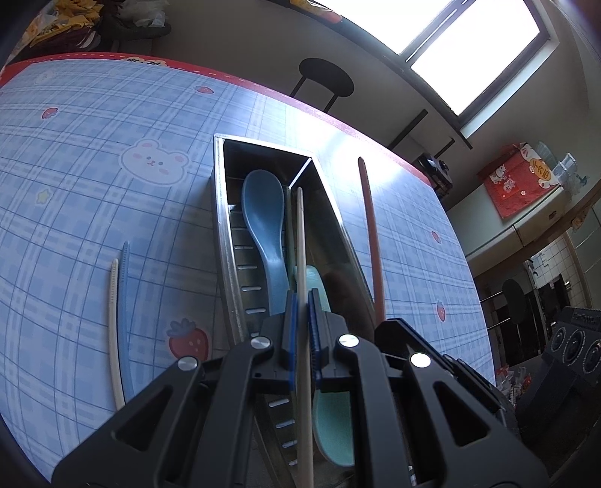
how far away is the teal spoon at 331,431 from the camera in this shot
No need to be exact. 0.11 m
Estimate depth: pixel 295,85. No need to be exact. 0.93 m
Distance of the blue chopstick at 124,300 from the lens? No need to be exact. 0.10 m
nearer the camera? the beige chopstick at 300,240 or the long steel utensil tray at 222,225 the long steel utensil tray
The white chopstick at 112,319: more than 0.2 m from the lens or not? Answer yes or no. no
The white chopstick at 112,319 and pixel 410,73: distance? No need to be exact. 1.48 m
Tell me the distance from the camera to the blue spoon at 262,213. No need to be exact. 0.17 m
